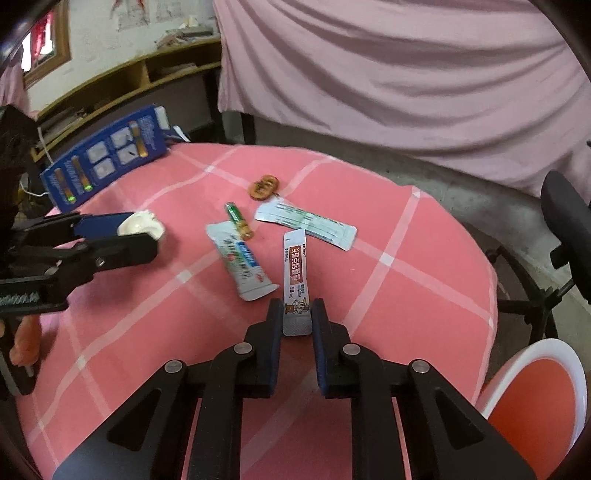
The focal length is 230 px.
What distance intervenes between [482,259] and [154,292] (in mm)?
276

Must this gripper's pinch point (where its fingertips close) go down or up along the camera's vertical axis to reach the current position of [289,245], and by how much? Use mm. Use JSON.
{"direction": "up", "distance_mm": 37}

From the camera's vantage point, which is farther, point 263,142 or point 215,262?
point 263,142

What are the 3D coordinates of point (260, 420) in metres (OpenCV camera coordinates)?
(-0.015, 0.081, 0.083)

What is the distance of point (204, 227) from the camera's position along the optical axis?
6.86 inches

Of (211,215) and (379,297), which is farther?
(211,215)

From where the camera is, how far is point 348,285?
0.14m

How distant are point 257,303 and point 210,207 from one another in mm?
106

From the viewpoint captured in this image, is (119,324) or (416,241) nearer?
(119,324)

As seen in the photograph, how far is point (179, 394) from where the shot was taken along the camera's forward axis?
0.173 ft

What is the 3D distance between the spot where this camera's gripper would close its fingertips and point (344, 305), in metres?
0.03

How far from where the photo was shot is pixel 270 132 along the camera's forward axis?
117.8cm

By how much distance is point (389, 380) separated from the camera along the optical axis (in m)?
0.06

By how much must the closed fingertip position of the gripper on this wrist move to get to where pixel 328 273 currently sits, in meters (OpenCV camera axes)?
(0.022, -0.019, 0.017)

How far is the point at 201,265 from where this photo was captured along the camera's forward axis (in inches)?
5.87

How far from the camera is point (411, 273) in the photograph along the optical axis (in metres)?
0.14

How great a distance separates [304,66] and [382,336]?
980 mm

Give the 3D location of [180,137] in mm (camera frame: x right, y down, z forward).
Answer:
(-191, -184, 317)

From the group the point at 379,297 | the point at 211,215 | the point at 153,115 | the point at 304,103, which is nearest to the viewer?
the point at 379,297

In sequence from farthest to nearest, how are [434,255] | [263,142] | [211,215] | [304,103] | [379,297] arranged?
[263,142] > [304,103] > [211,215] > [434,255] > [379,297]

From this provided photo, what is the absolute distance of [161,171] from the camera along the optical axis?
0.769 feet

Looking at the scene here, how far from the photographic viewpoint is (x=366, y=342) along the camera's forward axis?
0.368ft

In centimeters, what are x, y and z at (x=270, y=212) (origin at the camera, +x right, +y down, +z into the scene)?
(-1.9, -2.9, 18.6)

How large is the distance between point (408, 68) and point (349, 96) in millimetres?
267

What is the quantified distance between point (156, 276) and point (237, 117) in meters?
1.36

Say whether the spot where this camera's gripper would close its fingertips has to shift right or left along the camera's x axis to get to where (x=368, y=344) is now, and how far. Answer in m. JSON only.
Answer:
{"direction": "right", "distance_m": 0.040}

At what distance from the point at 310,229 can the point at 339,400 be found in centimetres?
12.0
